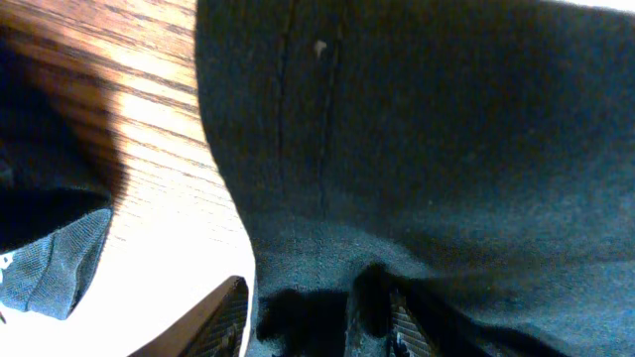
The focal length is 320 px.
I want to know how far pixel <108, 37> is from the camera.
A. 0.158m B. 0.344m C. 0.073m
C. 0.073m
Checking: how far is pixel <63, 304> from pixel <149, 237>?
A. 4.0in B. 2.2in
B. 2.2in
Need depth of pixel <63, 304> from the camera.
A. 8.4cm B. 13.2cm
B. 13.2cm
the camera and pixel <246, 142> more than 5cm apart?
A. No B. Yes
B. Yes
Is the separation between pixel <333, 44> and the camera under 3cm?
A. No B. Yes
A. No
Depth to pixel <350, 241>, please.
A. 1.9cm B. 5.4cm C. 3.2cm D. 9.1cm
D. 9.1cm
